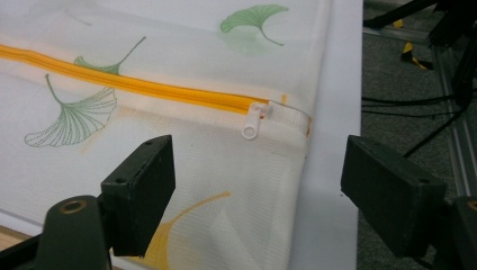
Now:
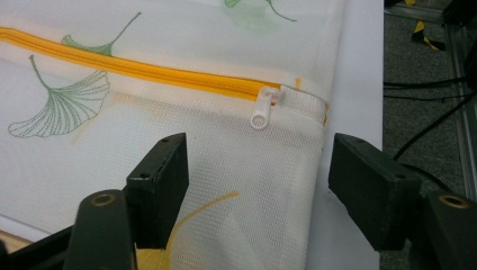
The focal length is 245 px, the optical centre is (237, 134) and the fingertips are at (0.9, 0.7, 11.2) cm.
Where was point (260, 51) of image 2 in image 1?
[251, 71]
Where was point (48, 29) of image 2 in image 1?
[63, 51]
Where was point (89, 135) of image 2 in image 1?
[97, 145]
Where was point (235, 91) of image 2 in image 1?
[228, 106]
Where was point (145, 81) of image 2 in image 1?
[148, 97]
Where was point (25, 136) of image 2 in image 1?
[39, 146]
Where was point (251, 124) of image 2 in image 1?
[242, 134]
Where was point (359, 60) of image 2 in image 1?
[340, 80]
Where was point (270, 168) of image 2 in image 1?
[258, 172]
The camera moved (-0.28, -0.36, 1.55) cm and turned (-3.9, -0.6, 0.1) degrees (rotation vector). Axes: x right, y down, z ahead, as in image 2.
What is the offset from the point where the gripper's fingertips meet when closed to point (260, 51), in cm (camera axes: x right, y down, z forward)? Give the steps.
In image 1: (251, 71)
Lens distortion: small
Corrected for the turn = (251, 71) rotated by (3.9, 0.6, -0.1) degrees = (254, 53)
Parallax in x = 254 − 260 = -6 px, too small to triangulate
Estimated depth ≈ 15.3 cm
Right of the camera = (x − centre x) × depth ÷ focal length = (260 − 237) × 15.3 ÷ 245 = 1.4 cm
Down from the camera = (y − centre y) × depth ÷ focal length = (51 − 134) × 15.3 ÷ 245 = -5.2 cm
Offset = (right, down, depth) − fingertips = (1.4, -5.2, 15.3) − (0.9, 0.7, 11.2) = (0.5, -5.9, 4.1) cm
Between the fingers? no
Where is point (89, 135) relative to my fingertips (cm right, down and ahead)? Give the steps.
In image 1: (97, 145)
Lens distortion: small
Corrected for the turn = (97, 145) rotated by (3.9, 0.6, -0.1) degrees = (100, 129)
Parallax in x = 100 − 89 = 11 px
Pixels from centre = 100 − 237 = -137 px
Depth = (focal length × move right − pixels from centre × move ahead) ÷ parallax = (245 × (-0.28) − (-137) × 1.55) ÷ 11 = (-68.6 − (-212.35)) ÷ 11 = 143.75 ÷ 11 = 13.1 cm
Right of the camera = (x − centre x) × depth ÷ focal length = (89 − 237) × 13.1 ÷ 245 = -7.9 cm
Down from the camera = (y − centre y) × depth ÷ focal length = (135 − 134) × 13.1 ÷ 245 = 0.1 cm
Offset = (right, down, depth) − fingertips = (-7.9, 0.1, 13.1) − (0.9, 0.7, 11.2) = (-8.8, -0.6, 1.9) cm
Between the fingers? no
